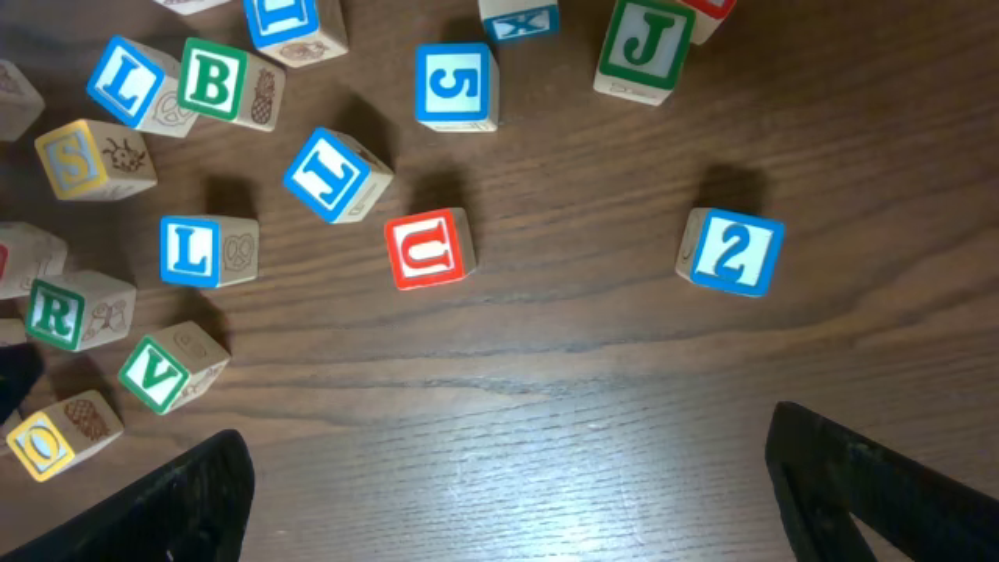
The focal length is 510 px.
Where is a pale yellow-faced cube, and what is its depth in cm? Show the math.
Position in the image: (91, 153)
Edge pixels: (80, 121), (112, 199)
Apparent size = sqrt((112 - 80)^2 + (199 - 121)^2) = 84 px
True size: about 3.8 cm
Depth = focal length * true size / apparent size = 510 * 3.8 / 84 = 23.1 cm
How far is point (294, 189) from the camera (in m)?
0.22
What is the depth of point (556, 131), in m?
0.23
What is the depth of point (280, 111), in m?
0.24
